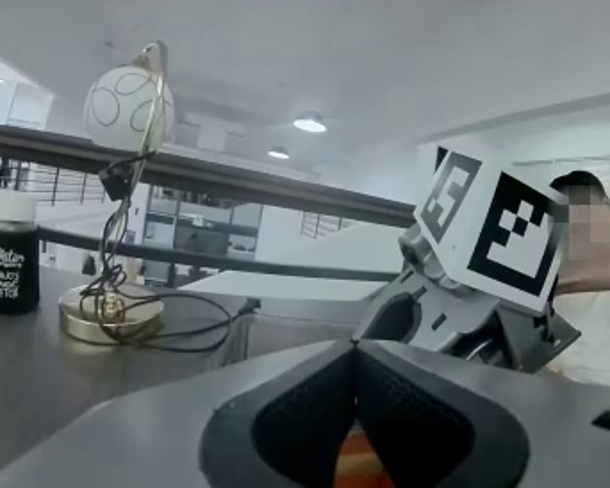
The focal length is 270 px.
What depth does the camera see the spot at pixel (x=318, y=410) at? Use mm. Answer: 86mm
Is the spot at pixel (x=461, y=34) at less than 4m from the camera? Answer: yes
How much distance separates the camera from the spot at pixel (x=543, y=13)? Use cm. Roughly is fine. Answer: 137cm
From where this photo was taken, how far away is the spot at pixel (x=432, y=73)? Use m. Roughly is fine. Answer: 2.89m
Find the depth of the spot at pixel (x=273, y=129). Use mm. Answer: 5707mm
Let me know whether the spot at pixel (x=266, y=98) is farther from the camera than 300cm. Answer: yes
